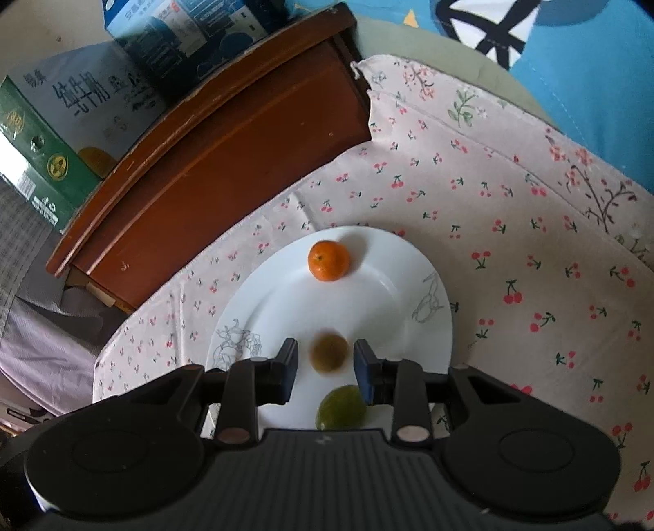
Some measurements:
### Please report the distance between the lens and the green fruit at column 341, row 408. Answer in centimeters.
Approximately 16 cm.

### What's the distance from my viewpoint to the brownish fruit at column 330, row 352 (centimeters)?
Approximately 20 cm.

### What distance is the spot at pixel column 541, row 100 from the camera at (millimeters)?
Approximately 103 mm.

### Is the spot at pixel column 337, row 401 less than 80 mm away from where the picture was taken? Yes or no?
No.

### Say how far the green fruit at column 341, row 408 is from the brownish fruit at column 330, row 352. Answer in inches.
Approximately 2 in.

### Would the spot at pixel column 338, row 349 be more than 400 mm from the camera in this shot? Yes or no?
No.

